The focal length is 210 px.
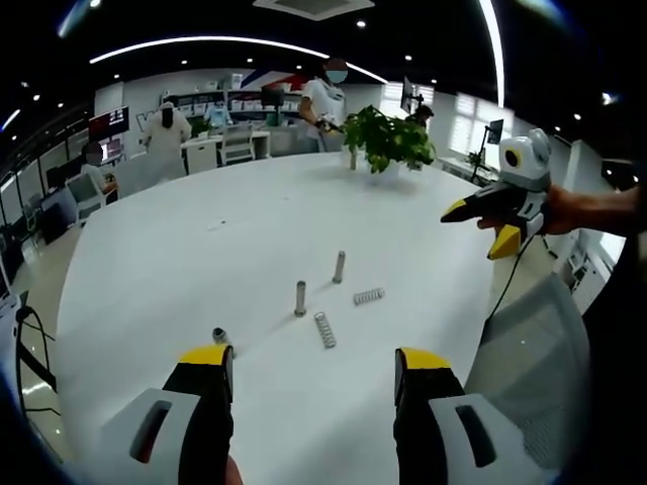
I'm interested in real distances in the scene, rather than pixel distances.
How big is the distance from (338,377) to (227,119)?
4.691 meters

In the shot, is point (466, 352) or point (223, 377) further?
point (466, 352)

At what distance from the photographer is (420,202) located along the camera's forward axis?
733 millimetres

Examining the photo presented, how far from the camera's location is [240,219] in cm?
51.0

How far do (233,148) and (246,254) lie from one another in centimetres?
282.4

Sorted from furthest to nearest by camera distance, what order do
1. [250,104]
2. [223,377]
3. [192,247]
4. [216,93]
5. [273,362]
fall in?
[250,104]
[216,93]
[192,247]
[273,362]
[223,377]

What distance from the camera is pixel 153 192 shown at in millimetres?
680

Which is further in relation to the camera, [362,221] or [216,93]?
[216,93]

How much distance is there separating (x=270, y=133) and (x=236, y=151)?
54.4 cm

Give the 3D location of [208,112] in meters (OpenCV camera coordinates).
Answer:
(-2.216, -2.812, 3.236)

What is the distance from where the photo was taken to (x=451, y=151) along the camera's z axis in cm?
415.5

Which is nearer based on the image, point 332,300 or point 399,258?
point 332,300

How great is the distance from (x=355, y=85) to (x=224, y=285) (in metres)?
7.145

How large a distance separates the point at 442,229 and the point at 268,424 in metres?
0.633

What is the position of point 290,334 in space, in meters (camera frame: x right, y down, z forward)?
(-0.037, 0.109, 0.265)

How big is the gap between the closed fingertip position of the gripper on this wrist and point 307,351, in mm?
147

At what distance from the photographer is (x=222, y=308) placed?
28.5 cm

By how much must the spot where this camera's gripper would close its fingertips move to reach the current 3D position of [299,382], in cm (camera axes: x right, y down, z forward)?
(-2.5, 9.1, 9.6)

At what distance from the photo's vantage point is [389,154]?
0.727m

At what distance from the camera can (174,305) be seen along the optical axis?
27.4 cm

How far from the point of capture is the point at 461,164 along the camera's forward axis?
2.837m

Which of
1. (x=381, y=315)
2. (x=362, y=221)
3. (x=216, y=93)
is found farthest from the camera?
(x=216, y=93)

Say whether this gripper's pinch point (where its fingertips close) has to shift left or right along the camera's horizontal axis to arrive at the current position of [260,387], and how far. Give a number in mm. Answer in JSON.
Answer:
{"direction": "left", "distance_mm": 69}

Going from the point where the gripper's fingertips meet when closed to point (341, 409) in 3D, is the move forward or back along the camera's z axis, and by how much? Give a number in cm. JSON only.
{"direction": "forward", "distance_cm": 7.0}

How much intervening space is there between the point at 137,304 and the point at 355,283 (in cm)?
38.1

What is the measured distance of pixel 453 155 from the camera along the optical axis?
13.667ft

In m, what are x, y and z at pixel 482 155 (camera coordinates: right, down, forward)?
(2.131, -1.254, 1.954)
